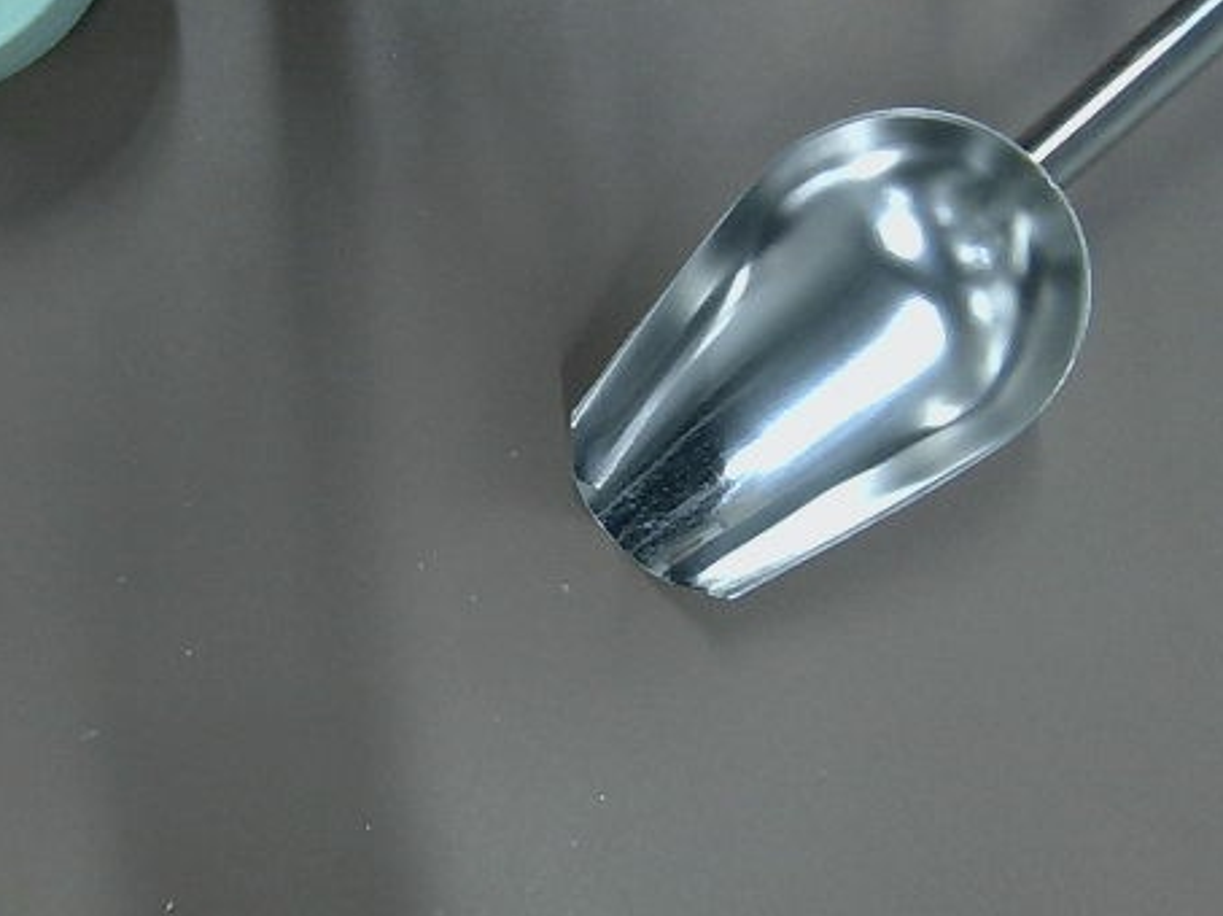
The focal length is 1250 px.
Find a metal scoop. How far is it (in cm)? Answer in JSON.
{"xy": [839, 356], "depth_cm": 35.2}
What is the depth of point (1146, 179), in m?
0.37
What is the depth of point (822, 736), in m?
0.37
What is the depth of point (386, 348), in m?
0.38
